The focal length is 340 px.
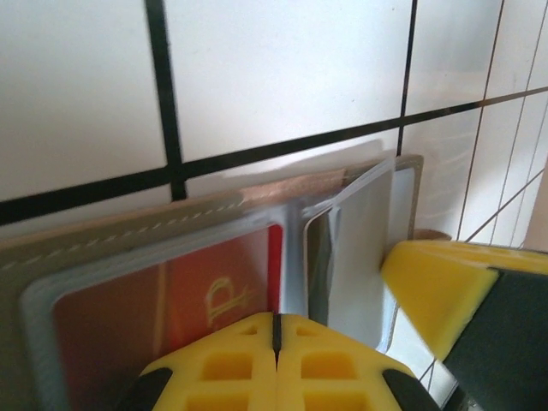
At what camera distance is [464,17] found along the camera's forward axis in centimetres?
15.1

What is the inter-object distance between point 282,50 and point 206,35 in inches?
0.87

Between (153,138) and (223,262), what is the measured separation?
30 mm

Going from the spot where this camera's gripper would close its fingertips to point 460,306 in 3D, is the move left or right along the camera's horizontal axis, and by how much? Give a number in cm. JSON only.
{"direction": "right", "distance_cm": 5.9}

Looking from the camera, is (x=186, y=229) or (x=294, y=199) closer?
(x=186, y=229)

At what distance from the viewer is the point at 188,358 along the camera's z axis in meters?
0.067

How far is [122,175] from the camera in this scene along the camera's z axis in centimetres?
6.4

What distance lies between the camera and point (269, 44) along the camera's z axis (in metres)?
0.080

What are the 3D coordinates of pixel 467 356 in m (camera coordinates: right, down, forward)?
(0.062, 0.048, 0.107)

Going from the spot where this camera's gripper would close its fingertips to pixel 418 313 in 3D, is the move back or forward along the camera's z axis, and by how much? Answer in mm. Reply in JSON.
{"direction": "forward", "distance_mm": 26}

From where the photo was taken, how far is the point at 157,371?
6.2 centimetres

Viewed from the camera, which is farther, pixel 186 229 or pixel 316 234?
pixel 316 234

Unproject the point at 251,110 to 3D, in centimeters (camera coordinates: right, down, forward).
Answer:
(-0.5, -2.3, 8.2)

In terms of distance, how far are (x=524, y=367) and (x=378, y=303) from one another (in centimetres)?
5.3

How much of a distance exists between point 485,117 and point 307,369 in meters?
0.205

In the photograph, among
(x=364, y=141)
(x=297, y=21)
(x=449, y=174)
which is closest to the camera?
(x=297, y=21)

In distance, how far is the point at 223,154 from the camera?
0.079 m

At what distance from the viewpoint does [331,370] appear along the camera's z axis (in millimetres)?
72

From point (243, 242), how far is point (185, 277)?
16mm

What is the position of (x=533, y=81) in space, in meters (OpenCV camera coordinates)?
(0.209, -0.101, 0.268)

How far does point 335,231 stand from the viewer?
0.102m

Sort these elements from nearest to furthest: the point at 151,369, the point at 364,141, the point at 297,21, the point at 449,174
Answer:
the point at 151,369, the point at 297,21, the point at 364,141, the point at 449,174

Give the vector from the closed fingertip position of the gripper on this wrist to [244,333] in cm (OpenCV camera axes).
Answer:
(-0.8, -0.5, -1.5)

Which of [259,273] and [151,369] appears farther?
[259,273]

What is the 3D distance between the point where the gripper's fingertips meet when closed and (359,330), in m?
0.053

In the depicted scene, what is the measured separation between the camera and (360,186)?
0.110m

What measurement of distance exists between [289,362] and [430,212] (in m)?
0.144
